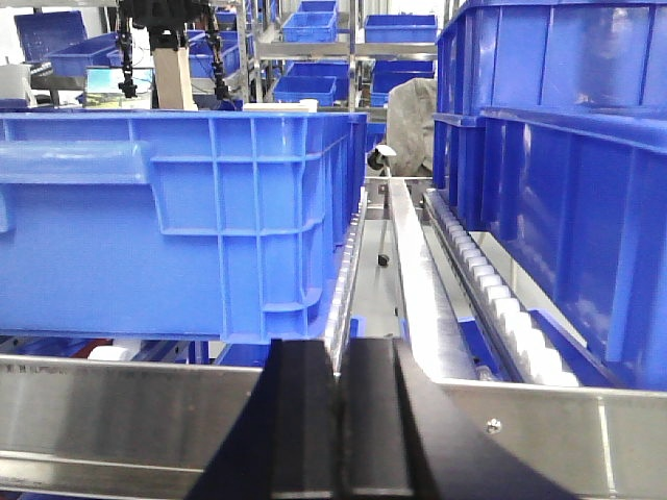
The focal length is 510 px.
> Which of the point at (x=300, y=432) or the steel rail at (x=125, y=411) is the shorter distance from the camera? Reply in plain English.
the point at (x=300, y=432)
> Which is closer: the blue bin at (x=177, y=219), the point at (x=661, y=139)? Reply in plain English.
The point at (x=661, y=139), it seems.
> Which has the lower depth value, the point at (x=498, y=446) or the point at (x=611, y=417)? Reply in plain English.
I'd say the point at (x=498, y=446).
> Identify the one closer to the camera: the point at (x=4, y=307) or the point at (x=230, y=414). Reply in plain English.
That would be the point at (x=230, y=414).
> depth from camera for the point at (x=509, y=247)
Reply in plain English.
23.1 inches, roughly.
